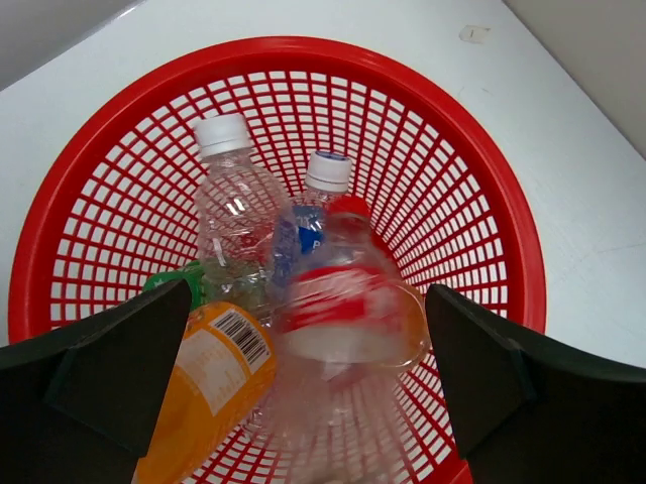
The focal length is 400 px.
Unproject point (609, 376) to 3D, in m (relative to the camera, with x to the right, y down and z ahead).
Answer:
(0.045, 0.020, 0.061)

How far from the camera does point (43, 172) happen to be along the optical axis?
449mm

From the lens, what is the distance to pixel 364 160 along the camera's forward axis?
288mm

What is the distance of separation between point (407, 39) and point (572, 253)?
0.944 ft

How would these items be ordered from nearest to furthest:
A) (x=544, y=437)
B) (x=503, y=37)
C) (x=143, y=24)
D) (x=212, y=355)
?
(x=544, y=437)
(x=212, y=355)
(x=503, y=37)
(x=143, y=24)

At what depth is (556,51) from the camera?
0.42 metres

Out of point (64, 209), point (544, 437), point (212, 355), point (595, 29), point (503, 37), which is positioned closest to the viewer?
point (544, 437)

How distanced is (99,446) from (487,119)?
43.5cm

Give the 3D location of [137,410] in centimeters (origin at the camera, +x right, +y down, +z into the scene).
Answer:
(-5.1, 4.5, 10.8)

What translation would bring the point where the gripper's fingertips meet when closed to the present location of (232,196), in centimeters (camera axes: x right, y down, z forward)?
(-4.7, -4.7, 8.2)

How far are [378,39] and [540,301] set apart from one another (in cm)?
36.7

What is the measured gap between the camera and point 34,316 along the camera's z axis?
205 millimetres

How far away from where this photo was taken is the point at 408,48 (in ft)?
1.44

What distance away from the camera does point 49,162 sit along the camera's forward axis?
45.0 centimetres

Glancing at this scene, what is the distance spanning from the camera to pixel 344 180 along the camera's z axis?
271 millimetres

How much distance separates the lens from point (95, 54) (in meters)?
0.47

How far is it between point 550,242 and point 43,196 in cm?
41.7

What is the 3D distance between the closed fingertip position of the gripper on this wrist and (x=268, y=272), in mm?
97

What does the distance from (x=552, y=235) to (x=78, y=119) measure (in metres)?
0.54

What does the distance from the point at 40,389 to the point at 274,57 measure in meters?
0.20

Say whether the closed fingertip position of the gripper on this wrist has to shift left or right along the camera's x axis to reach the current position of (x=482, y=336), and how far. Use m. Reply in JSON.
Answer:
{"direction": "right", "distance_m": 0.045}

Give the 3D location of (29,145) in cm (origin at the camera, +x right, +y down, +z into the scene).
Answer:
(-34.3, -12.0, 45.7)

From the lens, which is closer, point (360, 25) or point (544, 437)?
point (544, 437)

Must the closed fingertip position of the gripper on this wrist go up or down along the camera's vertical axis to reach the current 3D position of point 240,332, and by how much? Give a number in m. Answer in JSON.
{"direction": "down", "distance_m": 0.027}

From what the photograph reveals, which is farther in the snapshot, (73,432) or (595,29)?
(595,29)

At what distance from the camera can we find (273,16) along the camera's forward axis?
18.08 inches
